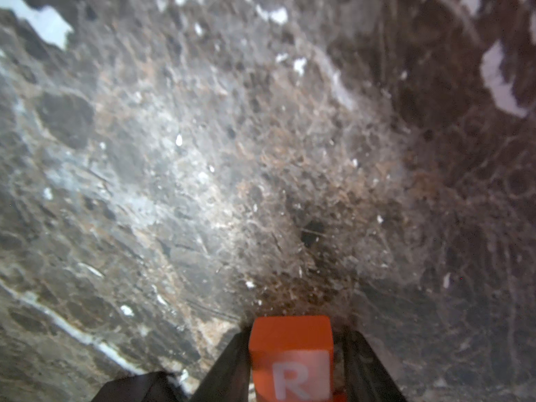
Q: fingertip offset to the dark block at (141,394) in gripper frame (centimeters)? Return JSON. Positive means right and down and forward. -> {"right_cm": -6.3, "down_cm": 1.7, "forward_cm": -0.9}
